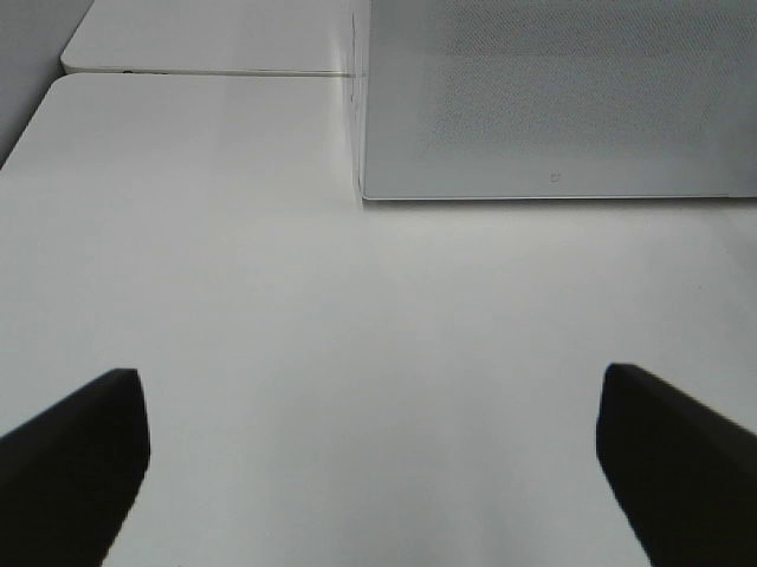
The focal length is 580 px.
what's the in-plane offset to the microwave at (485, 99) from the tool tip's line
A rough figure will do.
8 cm to the right; 3 cm up
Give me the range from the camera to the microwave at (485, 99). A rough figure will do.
about 42 cm
